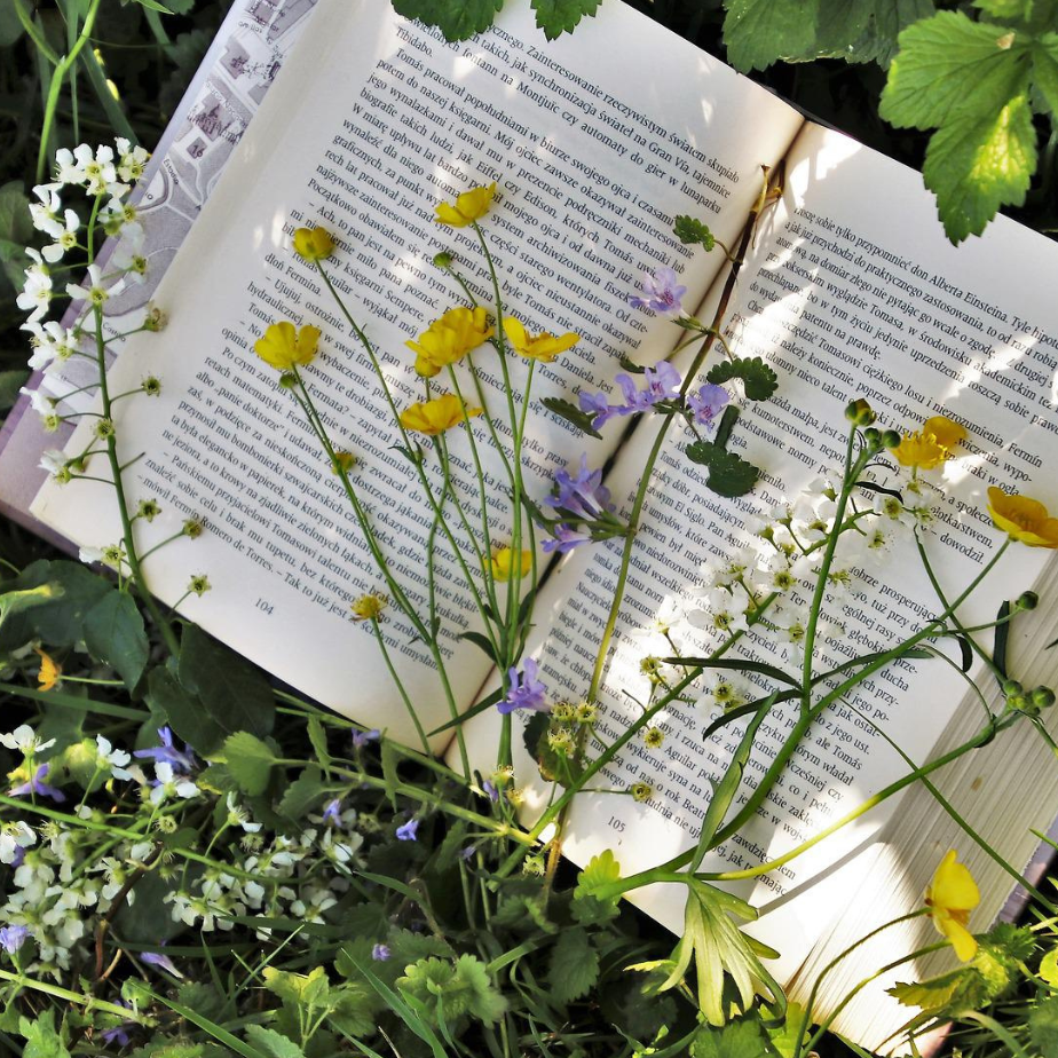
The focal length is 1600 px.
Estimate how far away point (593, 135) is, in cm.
43.1
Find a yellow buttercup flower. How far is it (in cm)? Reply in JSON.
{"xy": [953, 905], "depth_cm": 39.4}
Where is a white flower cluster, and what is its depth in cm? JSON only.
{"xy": [70, 237], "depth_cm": 43.0}
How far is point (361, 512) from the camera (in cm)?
42.7
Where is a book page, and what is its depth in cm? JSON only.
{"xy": [909, 366], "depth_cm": 41.7}
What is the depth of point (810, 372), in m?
0.423
